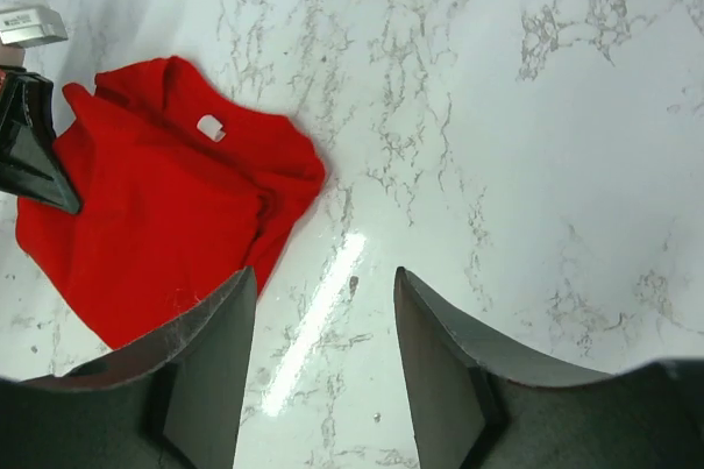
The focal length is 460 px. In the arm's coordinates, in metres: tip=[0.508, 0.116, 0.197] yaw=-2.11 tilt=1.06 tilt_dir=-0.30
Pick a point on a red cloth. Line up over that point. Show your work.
Red cloth: at (185, 207)
Where the gripper would land: (427, 283)
Offset right in the picture ≈ -0.196 m
Offset up in the picture ≈ 0.066 m
Picture right, in the arm's axes = (cos(yaw), sin(yaw)) = (cos(-2.11), sin(-2.11)) = (-0.513, -0.858)
Picture up, in the arm's axes = (-sin(yaw), cos(yaw)) = (0.858, -0.513)
Move = offset right * picture right + offset up * picture up = -0.196 * (-0.513, -0.858) + 0.066 * (0.858, -0.513) = (0.157, 0.134) m
New position = tip + move = (0.508, 0.116) + (0.157, 0.134) = (0.665, 0.250) m
Distance to move = sqrt(0.157^2 + 0.134^2) = 0.206 m
Lined up to begin with (within 0.02 m)? 0.206 >= 0.02, so no
